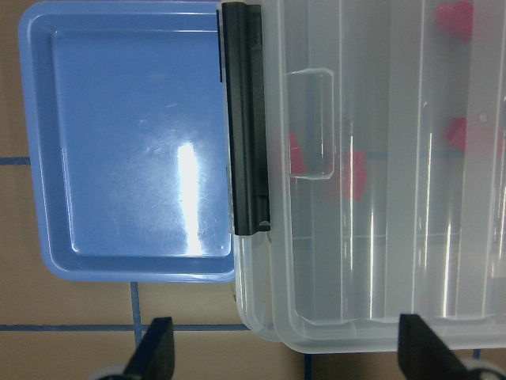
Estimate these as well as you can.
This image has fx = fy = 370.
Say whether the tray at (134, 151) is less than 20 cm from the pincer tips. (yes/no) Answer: No
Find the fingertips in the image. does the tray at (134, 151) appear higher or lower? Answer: Higher
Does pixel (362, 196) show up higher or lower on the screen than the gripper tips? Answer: Higher
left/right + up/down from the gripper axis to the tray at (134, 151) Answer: Left 16.5 cm, up 7.3 cm
